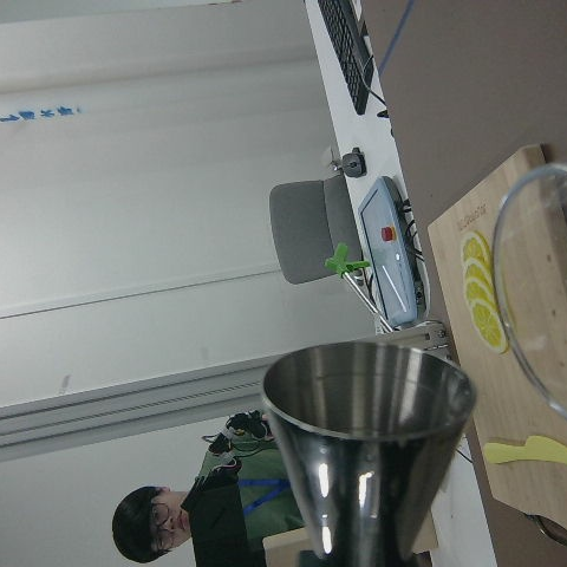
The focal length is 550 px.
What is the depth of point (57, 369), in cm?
245.9
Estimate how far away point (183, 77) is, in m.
2.468
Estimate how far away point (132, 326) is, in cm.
253.7
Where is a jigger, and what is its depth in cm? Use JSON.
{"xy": [367, 469], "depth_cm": 16.1}
